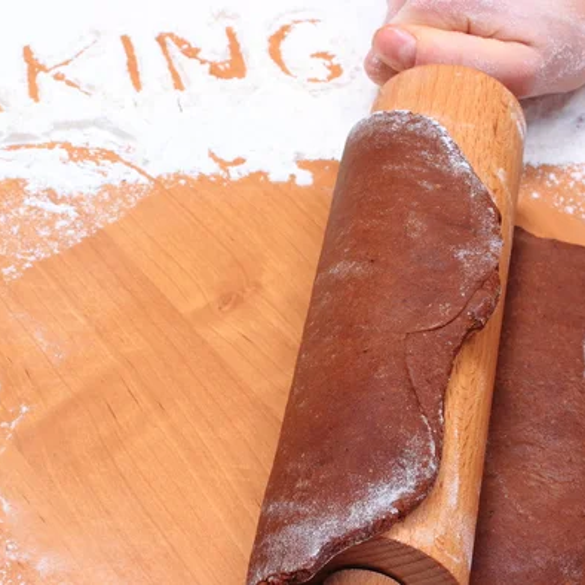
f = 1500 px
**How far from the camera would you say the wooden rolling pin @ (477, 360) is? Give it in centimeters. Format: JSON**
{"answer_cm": 60}

